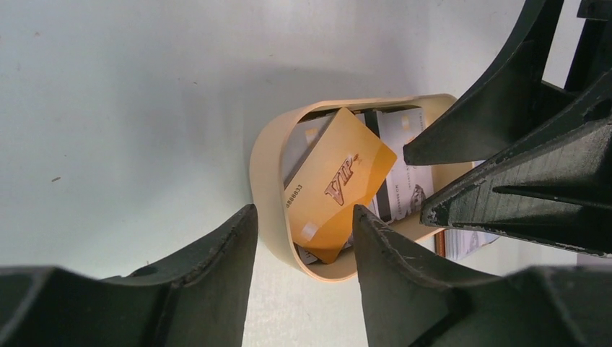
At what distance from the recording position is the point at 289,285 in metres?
0.208

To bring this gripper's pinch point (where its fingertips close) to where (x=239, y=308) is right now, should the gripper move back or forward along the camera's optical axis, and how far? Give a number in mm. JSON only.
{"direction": "back", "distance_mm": 45}

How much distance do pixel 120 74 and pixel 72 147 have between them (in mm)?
41

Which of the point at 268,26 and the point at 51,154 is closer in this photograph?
the point at 51,154

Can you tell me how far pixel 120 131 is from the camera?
0.489ft

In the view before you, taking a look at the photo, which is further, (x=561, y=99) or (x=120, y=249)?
(x=561, y=99)

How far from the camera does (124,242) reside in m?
0.151

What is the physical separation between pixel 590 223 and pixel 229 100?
0.629ft

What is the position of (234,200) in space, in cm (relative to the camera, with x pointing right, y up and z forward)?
(-4.3, -1.5, 18.4)

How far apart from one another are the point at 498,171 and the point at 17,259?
8.26 inches

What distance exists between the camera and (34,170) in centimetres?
13.1

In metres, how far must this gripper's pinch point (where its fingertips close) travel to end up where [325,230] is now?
0.048

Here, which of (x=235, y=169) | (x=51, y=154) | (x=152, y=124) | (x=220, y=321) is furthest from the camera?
(x=235, y=169)

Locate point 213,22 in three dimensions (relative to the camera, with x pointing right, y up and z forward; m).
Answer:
(-0.053, 0.086, 0.175)

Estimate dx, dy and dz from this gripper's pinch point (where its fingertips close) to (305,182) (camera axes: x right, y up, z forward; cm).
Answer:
(0.0, 1.3, 3.6)

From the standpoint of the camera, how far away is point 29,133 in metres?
0.130

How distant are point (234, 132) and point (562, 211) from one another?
0.565ft

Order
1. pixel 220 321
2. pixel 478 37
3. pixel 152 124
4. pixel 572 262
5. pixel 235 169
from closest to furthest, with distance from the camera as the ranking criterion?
pixel 220 321
pixel 152 124
pixel 235 169
pixel 478 37
pixel 572 262

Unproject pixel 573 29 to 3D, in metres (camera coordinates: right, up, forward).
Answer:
(0.452, 0.247, 0.523)

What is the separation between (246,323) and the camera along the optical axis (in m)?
0.190

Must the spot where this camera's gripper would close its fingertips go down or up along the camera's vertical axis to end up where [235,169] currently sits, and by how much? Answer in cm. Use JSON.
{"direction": "up", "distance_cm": 2.1}

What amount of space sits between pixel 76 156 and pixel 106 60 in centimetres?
4.7

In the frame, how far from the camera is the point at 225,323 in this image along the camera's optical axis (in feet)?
0.290

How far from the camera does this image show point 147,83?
156mm

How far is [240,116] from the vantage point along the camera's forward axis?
18.5 cm

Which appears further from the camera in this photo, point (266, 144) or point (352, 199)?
point (352, 199)

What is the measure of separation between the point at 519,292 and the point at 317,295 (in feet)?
0.658
